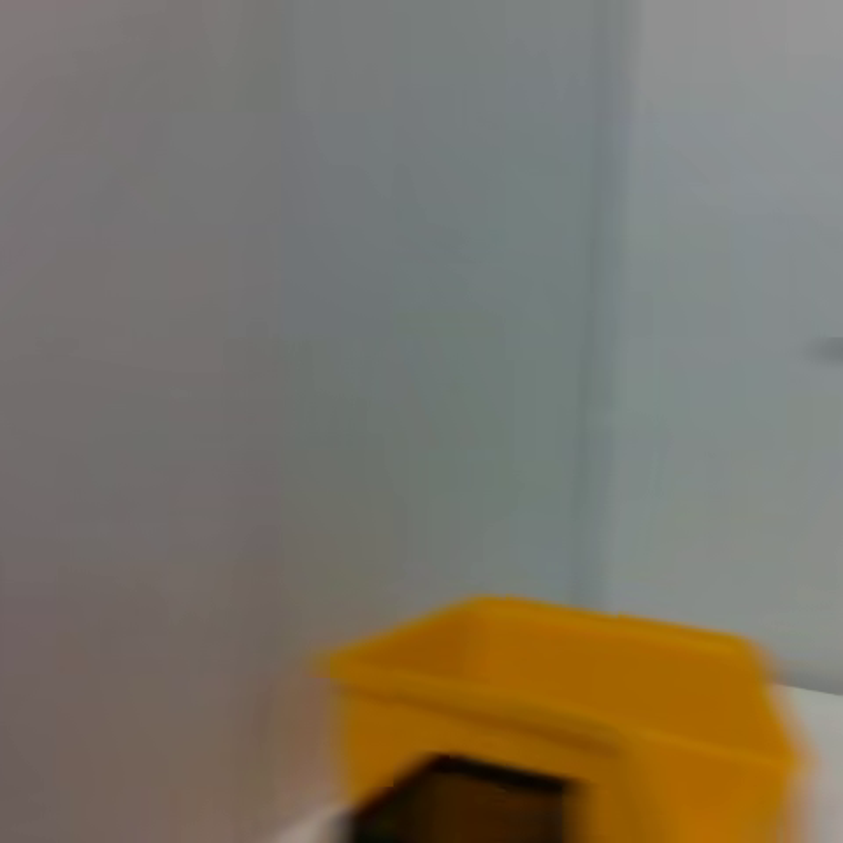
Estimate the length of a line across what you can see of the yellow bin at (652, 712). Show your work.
Real size ≈ 23.9 cm
Edge pixels: (337, 687), (797, 760)
Size in the image = √((797 − 337)² + (760 − 687)²) = 466 px
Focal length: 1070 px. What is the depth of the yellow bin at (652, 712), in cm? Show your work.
Depth = focal length × real size ÷ size in the image = 1070 × 23.9 ÷ 466 = 54.9 cm
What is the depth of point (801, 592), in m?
0.840
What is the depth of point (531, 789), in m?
0.442
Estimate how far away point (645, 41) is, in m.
0.858
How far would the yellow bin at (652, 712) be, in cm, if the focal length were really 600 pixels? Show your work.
Depth = focal length × real size ÷ size in the image = 600 × 23.9 ÷ 466 = 30.8 cm
